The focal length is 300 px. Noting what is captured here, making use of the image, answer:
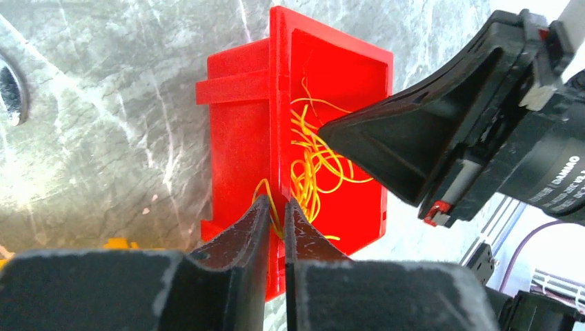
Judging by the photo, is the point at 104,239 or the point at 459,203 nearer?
the point at 459,203

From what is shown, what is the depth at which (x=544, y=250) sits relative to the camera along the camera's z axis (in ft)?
2.127

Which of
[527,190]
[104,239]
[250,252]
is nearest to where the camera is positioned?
[250,252]

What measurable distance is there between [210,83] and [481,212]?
506 mm

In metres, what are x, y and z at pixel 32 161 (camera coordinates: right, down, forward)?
(-0.148, -0.003, 0.168)

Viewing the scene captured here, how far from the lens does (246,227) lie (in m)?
0.099

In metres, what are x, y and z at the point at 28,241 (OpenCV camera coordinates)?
(-0.153, 0.043, 0.171)

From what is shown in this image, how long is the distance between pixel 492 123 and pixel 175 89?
190mm

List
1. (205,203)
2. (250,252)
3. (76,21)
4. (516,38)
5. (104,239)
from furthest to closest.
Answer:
(205,203) > (104,239) > (76,21) > (516,38) > (250,252)

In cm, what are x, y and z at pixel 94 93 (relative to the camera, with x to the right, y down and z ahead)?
(-12.1, -4.5, 18.0)

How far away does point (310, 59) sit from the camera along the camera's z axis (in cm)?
20.4

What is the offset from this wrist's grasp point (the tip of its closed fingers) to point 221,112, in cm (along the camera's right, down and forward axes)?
(-3.9, -5.3, 4.2)

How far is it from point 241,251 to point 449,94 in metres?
0.118

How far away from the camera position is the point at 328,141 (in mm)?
203

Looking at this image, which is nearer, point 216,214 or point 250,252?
point 250,252

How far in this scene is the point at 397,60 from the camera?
1.091 feet

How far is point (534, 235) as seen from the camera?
63.6 centimetres

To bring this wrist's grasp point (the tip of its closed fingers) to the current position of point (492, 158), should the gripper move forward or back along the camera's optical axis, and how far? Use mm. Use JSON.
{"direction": "back", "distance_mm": 21}

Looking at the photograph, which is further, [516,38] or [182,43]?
[182,43]

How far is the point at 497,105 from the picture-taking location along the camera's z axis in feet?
0.412

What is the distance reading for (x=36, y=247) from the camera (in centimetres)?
17.3

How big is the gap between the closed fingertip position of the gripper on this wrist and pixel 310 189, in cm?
8.0

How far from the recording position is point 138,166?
19.9 cm

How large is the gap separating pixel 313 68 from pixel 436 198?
12.8 centimetres

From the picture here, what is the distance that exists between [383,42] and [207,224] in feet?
0.848

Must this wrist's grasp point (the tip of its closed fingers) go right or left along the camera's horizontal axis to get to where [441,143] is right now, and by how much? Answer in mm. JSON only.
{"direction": "right", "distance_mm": 85}

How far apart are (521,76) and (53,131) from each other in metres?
0.237
